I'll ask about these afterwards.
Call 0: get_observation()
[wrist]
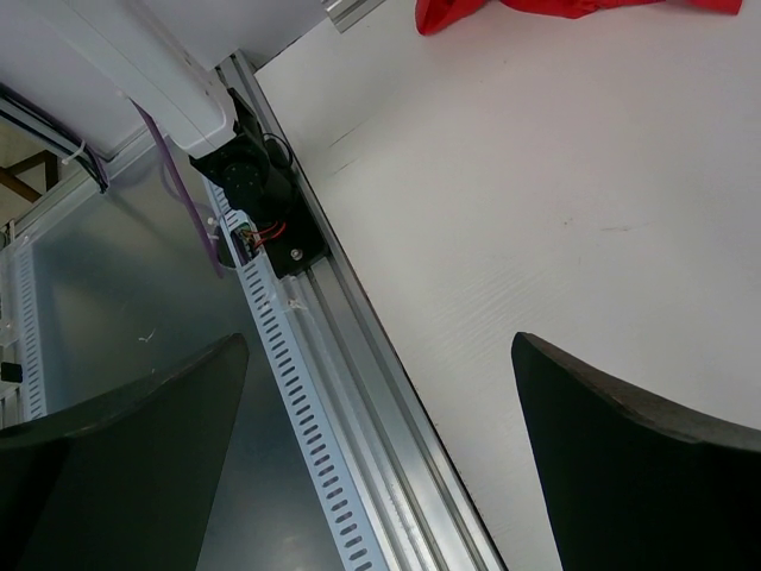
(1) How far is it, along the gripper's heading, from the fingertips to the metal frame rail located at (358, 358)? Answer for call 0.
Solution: approximately 16.4 cm
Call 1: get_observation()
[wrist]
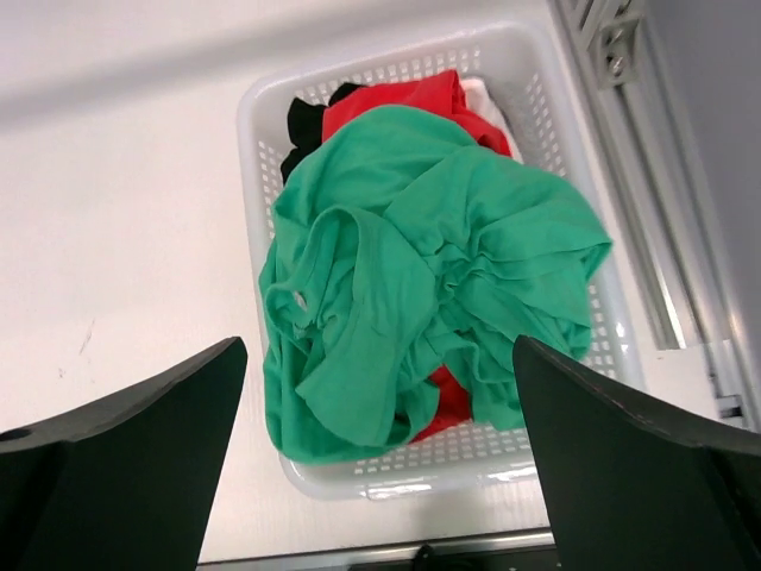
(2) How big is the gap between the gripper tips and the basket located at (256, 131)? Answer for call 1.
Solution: approximately 30.3 cm
